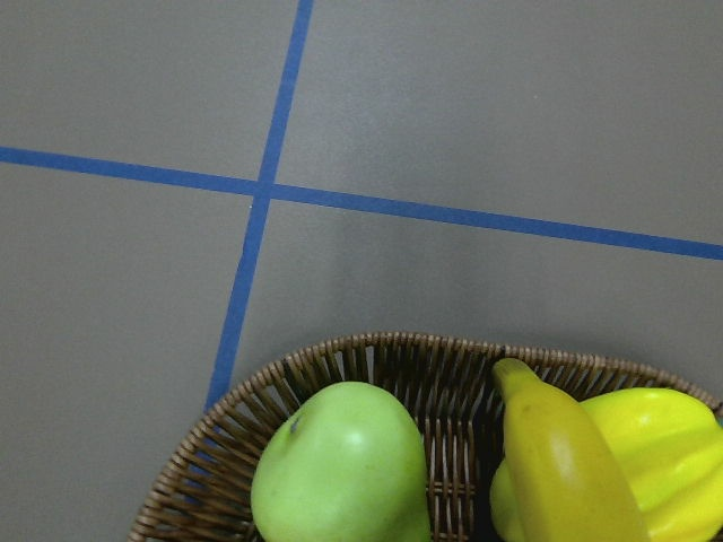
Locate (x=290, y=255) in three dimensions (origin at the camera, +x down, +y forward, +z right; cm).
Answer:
(-0.8, 30.1, -4.1)

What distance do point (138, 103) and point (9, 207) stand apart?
0.318 ft

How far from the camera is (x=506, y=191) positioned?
12.74 inches

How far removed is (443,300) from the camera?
0.30 meters

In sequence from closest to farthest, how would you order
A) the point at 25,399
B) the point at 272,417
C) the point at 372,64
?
1. the point at 272,417
2. the point at 25,399
3. the point at 372,64

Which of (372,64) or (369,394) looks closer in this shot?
(369,394)

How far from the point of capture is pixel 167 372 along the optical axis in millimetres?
277

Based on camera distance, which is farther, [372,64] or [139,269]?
[372,64]

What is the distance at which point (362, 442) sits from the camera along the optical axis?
200 mm

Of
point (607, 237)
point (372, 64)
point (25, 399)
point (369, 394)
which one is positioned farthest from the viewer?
point (372, 64)

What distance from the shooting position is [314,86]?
0.34 metres

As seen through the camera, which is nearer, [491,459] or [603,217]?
[491,459]

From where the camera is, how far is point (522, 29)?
36.4 cm

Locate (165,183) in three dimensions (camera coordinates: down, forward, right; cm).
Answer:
(-5.1, 31.1, -11.7)

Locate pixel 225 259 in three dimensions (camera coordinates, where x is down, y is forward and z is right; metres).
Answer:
(-0.006, 0.298, -0.078)

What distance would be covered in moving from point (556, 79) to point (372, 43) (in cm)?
12.7

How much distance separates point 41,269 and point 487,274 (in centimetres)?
25.3

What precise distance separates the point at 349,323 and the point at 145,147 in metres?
0.17

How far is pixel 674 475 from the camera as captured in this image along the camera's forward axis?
19.3cm

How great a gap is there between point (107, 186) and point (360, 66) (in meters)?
0.18

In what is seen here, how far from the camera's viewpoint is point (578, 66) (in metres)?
0.36

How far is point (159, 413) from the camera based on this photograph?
0.27 metres

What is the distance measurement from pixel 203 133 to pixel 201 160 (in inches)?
0.75
